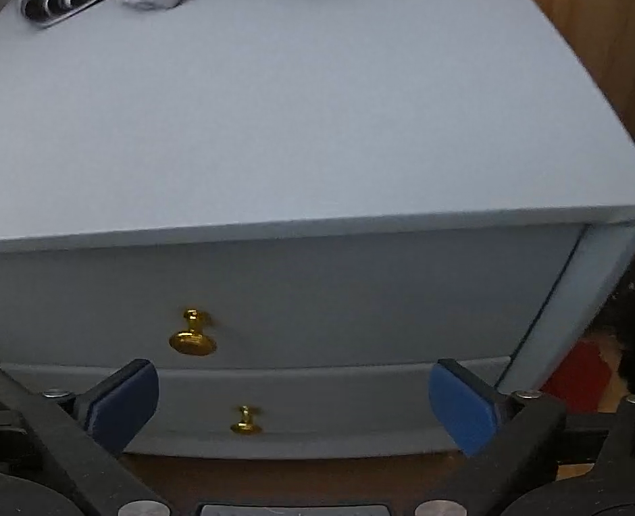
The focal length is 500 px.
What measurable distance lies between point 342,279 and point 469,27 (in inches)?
6.25

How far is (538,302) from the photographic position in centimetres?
25.8

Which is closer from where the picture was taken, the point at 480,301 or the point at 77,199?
the point at 77,199

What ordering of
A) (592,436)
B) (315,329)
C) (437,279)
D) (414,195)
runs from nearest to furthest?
1. (592,436)
2. (414,195)
3. (437,279)
4. (315,329)

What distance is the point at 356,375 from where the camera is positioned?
324 millimetres

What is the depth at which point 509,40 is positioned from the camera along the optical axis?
0.789ft

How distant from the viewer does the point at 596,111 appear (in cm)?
20.4

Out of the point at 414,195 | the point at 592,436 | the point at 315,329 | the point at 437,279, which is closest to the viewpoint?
the point at 592,436

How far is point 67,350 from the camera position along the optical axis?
305 mm

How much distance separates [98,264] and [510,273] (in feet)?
0.65

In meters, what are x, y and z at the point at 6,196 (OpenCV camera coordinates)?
(-0.152, -0.030, 0.209)

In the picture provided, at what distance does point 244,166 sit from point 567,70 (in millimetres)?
172

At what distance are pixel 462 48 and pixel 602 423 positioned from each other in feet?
0.70

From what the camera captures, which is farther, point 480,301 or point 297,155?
point 480,301

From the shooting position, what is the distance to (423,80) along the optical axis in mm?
224

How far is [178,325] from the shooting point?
0.891 ft

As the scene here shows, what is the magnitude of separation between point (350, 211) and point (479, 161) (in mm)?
59

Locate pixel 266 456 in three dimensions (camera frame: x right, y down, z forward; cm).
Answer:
(-4.7, 19.0, 44.8)

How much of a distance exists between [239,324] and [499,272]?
13.9cm

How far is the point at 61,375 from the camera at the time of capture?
342 millimetres

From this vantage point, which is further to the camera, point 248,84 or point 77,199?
point 248,84

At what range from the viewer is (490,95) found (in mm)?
214

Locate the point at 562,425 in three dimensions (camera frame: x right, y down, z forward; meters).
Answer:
(0.046, 0.031, 0.081)
